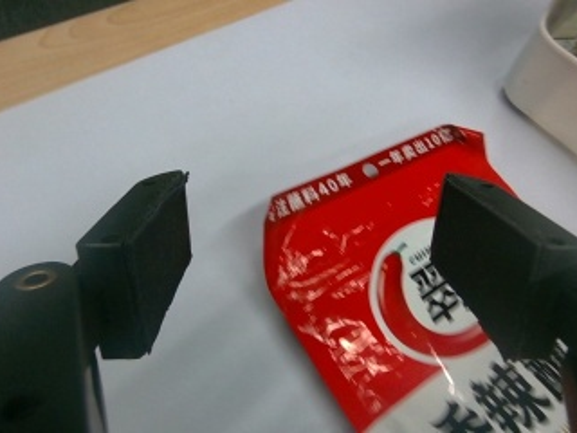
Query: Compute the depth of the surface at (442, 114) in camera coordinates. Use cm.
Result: 25.0
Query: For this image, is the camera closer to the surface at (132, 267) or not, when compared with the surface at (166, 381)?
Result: yes
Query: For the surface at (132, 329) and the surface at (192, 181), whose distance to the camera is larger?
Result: surface at (192, 181)
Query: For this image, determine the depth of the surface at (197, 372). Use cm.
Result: 15.3
